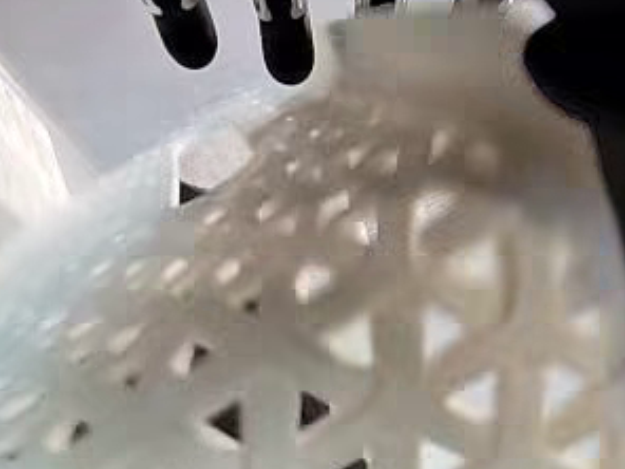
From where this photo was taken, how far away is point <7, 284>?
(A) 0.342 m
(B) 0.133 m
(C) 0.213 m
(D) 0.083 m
B
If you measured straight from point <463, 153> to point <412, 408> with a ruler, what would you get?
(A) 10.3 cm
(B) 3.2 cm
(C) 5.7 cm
C
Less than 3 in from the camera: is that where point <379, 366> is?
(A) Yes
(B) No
B
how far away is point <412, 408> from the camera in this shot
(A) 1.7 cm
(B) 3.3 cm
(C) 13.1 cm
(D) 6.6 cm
C
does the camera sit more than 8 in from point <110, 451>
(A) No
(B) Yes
A
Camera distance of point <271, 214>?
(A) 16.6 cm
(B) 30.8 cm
A
